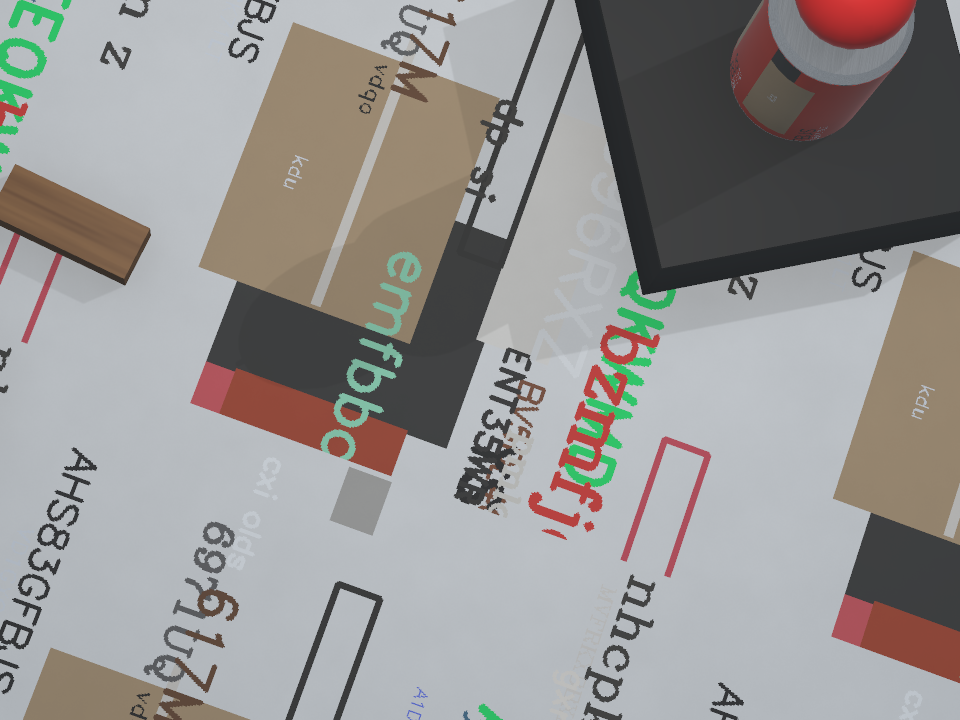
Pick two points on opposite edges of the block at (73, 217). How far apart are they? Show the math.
True size ≈ 3.3 cm
Edges: (57, 252), (83, 197)
Size in the image = √((83 − 57)² + (252 − 197)²) = 61 px
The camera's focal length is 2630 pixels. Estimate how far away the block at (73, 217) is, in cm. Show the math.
Distance from the camera = focal length × true size / size in the image = 2630 × 3.3 / 61 = 142.3 cm
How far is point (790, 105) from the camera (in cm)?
134.8
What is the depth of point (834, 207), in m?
1.400
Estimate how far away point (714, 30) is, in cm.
141.2
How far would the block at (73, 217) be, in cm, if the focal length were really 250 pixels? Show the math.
Distance from the camera = focal length × true size / size in the image = 250 × 3.3 / 61 = 13.5 cm
